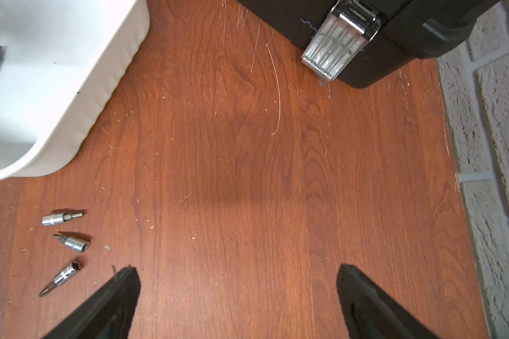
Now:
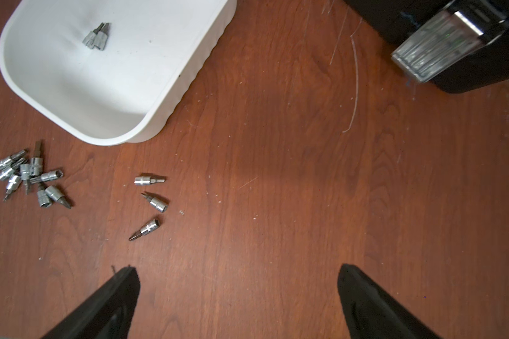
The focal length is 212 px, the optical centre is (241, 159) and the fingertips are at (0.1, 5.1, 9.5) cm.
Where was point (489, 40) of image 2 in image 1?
[370, 37]
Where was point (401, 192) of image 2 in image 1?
[333, 184]
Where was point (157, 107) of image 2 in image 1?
[53, 130]
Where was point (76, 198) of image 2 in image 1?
out of view
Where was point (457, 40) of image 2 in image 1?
[347, 39]
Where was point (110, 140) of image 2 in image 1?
out of view
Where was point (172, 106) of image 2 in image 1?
[83, 129]
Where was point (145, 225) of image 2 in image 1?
[60, 272]
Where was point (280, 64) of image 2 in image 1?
[203, 75]
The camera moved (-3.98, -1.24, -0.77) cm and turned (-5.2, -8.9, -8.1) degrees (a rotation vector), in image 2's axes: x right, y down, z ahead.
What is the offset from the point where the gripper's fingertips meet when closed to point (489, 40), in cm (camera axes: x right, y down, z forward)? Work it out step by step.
Match in image 1: (370, 37)
Lens distortion: small
With the camera's turn undone = (370, 37) rotated by (5.2, 8.9, 8.1) degrees = (452, 18)
Parallax in x = 452 − 489 = -37 px
Pixels from centre = 452 − 241 = 211 px
Depth = (focal length × move right − pixels from centre × move ahead) ÷ parallax = (212 × (-3.98) − 211 × (-0.77)) ÷ (-37) = (-843.76 − (-162.47)) ÷ (-37) = -681.29 ÷ (-37) = 18.4 cm
Right of the camera ≈ 21.7 cm
Down from the camera ≈ -9.6 cm
Offset = (right, down, depth) − fingertips = (21.7, -9.6, 18.4) − (0.1, 5.1, 9.5) = (21.6, -14.7, 8.9) cm
Between the fingers? no
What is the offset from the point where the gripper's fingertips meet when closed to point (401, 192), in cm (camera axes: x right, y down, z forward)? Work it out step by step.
Match in image 1: (333, 184)
Lens distortion: small
With the camera's turn undone = (333, 184) rotated by (5.2, 8.9, 8.1) degrees = (370, 182)
Parallax in x = 370 − 401 = -31 px
Pixels from centre = 370 − 241 = 129 px
Depth = (focal length × move right − pixels from centre × move ahead) ÷ parallax = (212 × (-3.98) − 129 × (-0.77)) ÷ (-31) = (-843.76 − (-99.33)) ÷ (-31) = -744.43 ÷ (-31) = 24.0 cm
Right of the camera ≈ 18.2 cm
Down from the camera ≈ 3.4 cm
Offset = (right, down, depth) − fingertips = (18.2, 3.4, 24.0) − (0.1, 5.1, 9.5) = (18.1, -1.7, 14.5) cm
Between the fingers? no
